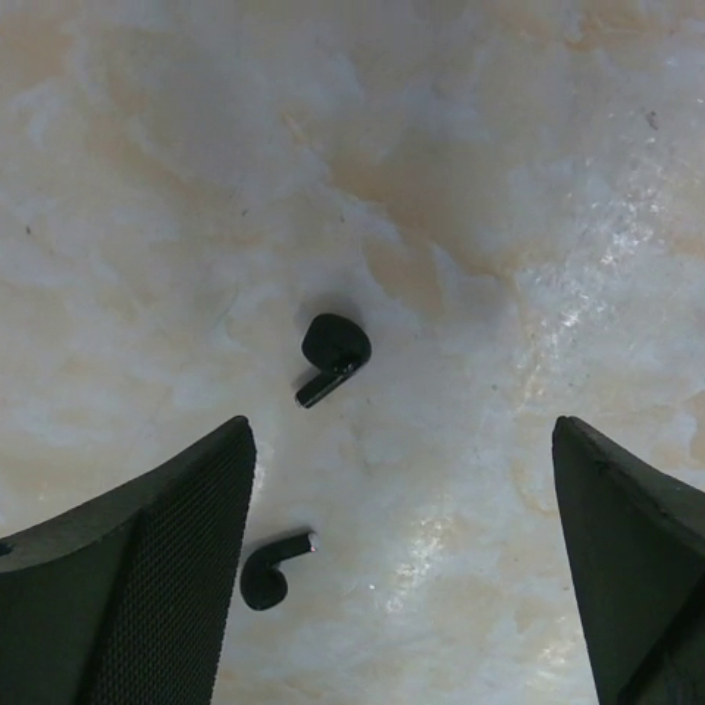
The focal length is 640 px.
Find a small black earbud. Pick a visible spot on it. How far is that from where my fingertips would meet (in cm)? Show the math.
Where the fingertips would meet: pixel (404, 435), depth ≈ 14.9 cm
Small black earbud: pixel (335, 341), depth ≈ 16.6 cm
Ahead = object depth − fingertip depth = 16.6 − 14.9 = 1.7 cm
Right of the fingertips ≈ -1.8 cm
Down from the fingertips ≈ -2.2 cm
Total distance = √(ahead² + right² + down²) = √(1.7² + (-1.8)² + (-2.2)²) = 3.3 cm
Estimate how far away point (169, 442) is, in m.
0.190
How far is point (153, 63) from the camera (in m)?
0.138
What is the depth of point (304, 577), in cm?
22.1
